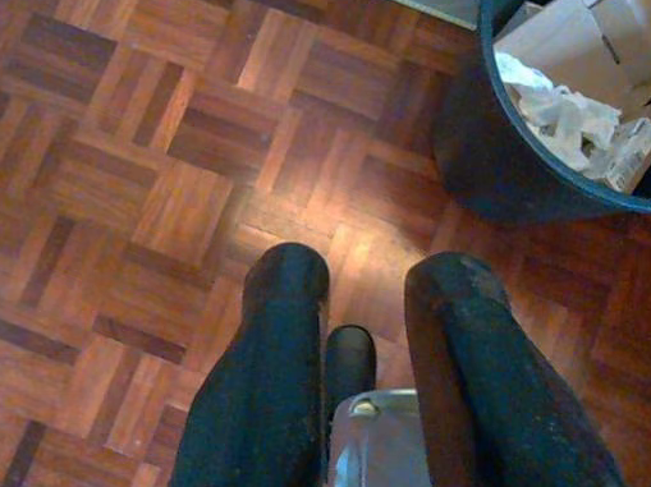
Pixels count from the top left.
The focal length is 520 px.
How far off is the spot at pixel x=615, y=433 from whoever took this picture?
62.7 cm

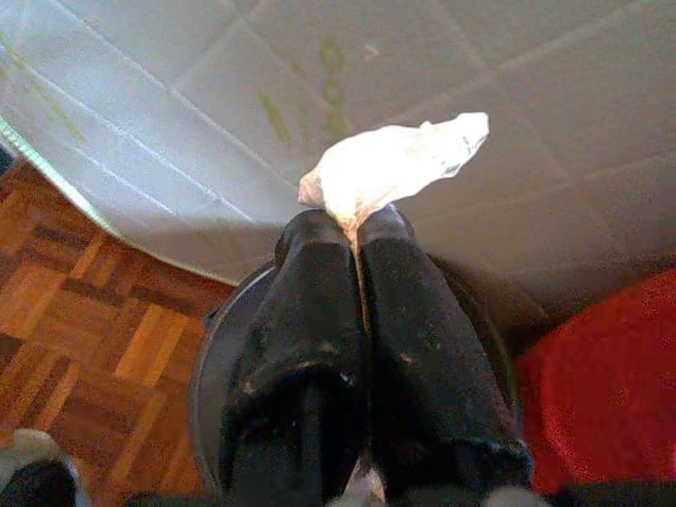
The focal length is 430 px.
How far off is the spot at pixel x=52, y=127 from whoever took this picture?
42.0 cm

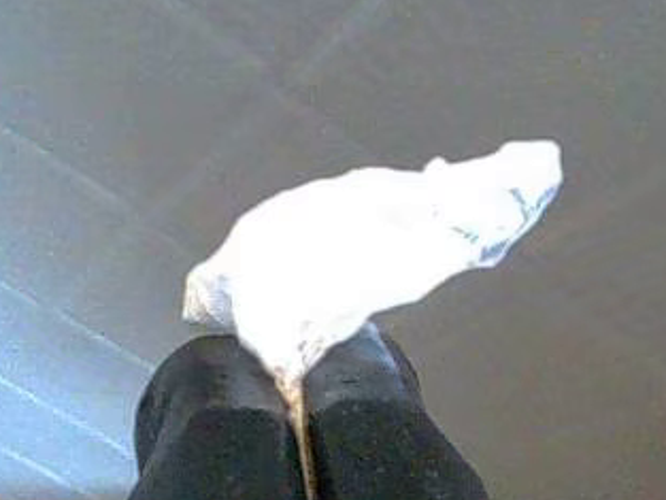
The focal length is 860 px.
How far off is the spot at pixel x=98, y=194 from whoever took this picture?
32.9 cm

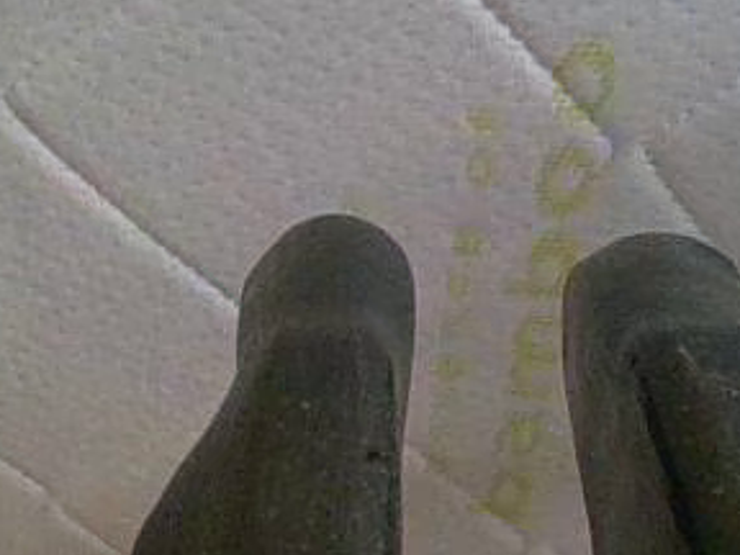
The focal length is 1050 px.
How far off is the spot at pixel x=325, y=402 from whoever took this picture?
6.9 cm

